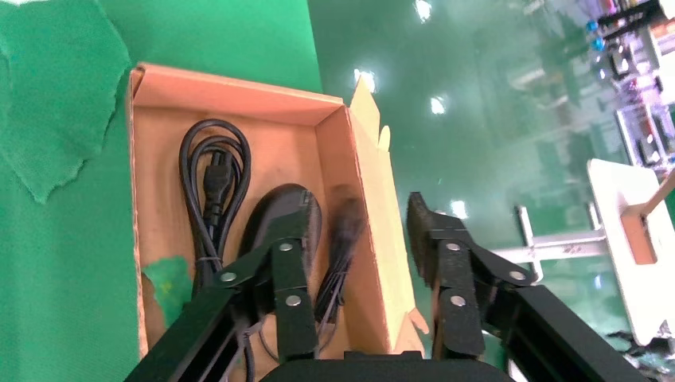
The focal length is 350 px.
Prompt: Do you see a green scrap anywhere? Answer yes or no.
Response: Yes

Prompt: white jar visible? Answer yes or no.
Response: No

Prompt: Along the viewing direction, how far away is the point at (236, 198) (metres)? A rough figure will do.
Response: Around 0.28 metres

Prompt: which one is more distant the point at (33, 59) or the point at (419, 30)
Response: The point at (419, 30)

